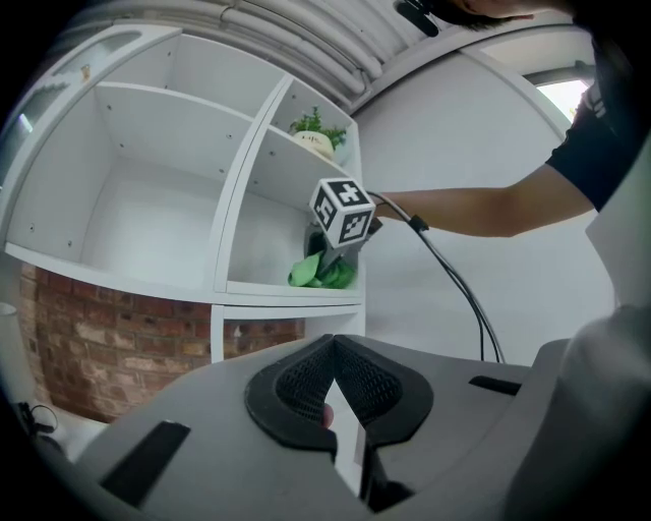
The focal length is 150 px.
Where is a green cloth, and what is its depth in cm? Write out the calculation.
Pixel: (340, 276)
Edges: (292, 268), (355, 272)
Size in pixels = √((355 - 292)² + (272 - 268)²) = 63 px
Actual size ≈ 14.0 cm
Depth = focal length × actual size / size in pixels = 150 × 14.0 / 63 = 33.3 cm
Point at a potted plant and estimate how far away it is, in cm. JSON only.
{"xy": [321, 139], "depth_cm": 32.1}
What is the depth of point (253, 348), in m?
0.431
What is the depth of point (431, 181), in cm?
55.4
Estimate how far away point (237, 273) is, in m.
0.389
